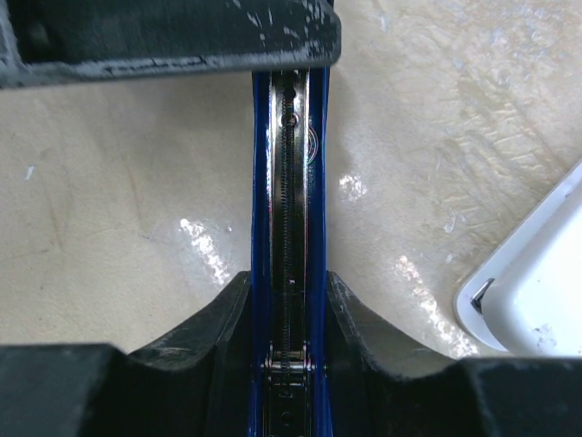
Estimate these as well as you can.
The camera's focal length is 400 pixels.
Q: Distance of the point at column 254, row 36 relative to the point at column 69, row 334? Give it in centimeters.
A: roughly 15.9 cm
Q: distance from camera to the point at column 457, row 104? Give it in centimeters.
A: roughly 16.8 cm
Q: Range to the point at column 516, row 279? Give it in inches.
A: roughly 4.4 in
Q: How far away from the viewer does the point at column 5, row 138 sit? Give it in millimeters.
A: roughly 202 mm
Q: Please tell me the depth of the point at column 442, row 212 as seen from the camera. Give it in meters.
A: roughly 0.163 m
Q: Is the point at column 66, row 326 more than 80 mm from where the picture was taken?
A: yes
